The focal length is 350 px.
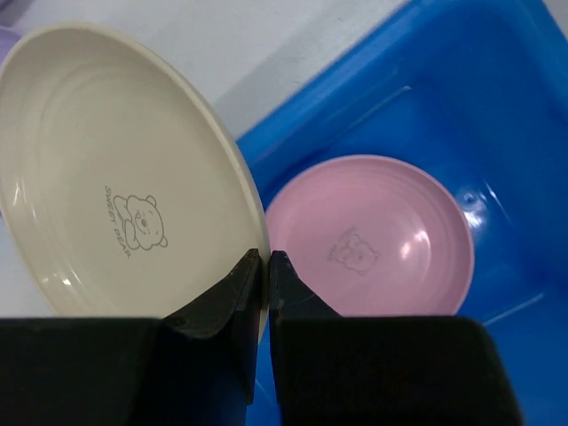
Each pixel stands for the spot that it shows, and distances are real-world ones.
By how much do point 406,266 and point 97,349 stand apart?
318 mm

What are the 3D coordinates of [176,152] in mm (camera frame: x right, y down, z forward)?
(-47, -28, 146)

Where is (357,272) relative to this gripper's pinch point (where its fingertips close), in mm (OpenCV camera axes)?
(73, 36, 182)

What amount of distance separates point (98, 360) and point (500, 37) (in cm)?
24.6

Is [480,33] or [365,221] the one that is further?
[365,221]

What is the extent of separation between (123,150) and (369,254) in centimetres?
23.7

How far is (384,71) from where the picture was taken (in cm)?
25.1

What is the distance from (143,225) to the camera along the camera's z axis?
6.45 inches

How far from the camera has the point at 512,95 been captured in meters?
0.219

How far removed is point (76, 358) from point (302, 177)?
289mm

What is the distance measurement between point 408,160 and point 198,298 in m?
0.277

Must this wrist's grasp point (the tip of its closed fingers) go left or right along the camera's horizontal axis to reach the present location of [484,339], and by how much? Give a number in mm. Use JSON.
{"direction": "right", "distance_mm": 25}

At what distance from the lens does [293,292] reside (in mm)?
94

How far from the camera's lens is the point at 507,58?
202 millimetres

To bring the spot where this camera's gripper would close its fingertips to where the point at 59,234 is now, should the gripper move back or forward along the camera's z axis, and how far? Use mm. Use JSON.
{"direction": "forward", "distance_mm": 29}

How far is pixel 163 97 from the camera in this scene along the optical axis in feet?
0.459

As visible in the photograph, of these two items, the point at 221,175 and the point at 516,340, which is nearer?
the point at 221,175

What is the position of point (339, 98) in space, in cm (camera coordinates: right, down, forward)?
(3.7, -8.2, 23.9)

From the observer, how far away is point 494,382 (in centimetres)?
3.1

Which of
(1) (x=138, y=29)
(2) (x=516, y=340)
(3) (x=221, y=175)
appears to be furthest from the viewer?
(1) (x=138, y=29)

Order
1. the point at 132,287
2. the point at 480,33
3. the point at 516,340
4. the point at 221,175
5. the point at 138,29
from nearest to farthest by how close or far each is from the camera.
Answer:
the point at 221,175
the point at 132,287
the point at 480,33
the point at 516,340
the point at 138,29

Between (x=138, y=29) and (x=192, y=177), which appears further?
(x=138, y=29)

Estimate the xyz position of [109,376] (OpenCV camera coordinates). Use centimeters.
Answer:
(-1.5, 1.4, 3.0)

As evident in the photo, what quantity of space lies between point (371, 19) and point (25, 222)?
11.69 inches

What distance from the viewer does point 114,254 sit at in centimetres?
17.4

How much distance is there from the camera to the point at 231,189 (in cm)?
14.5

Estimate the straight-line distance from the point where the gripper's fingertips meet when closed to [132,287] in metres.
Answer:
0.081
